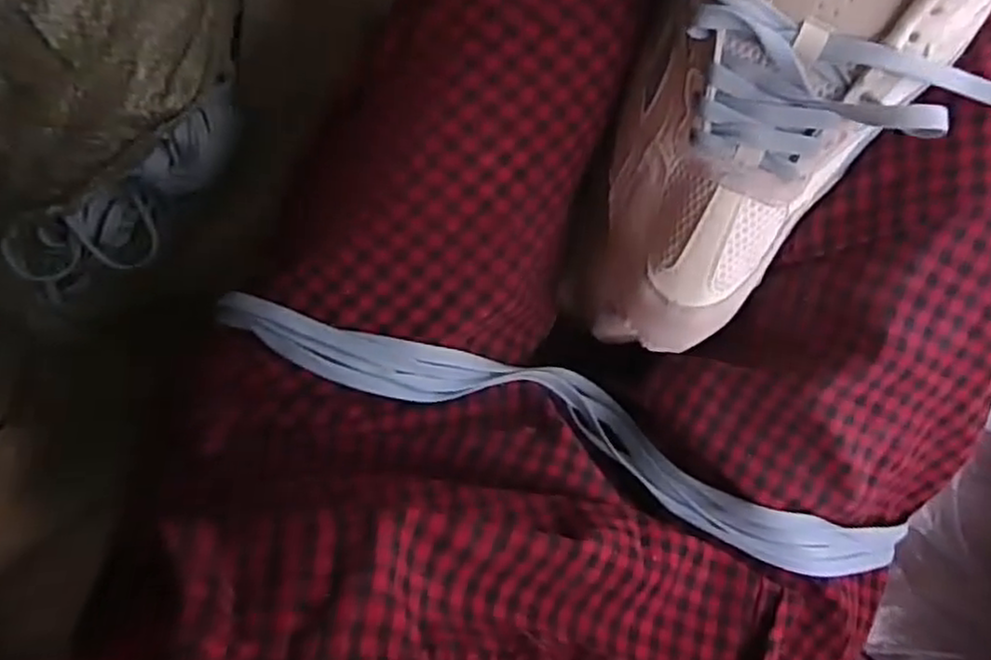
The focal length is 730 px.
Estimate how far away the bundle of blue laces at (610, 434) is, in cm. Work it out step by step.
Endpoints: (231, 294), (886, 566)
Actual size ≈ 34.5 cm
Apparent size = sqrt((886 - 231)^2 + (566 - 294)^2) = 709 px
Depth = focal length * actual size / apparent size = 730 * 34.5 / 709 = 35.5 cm
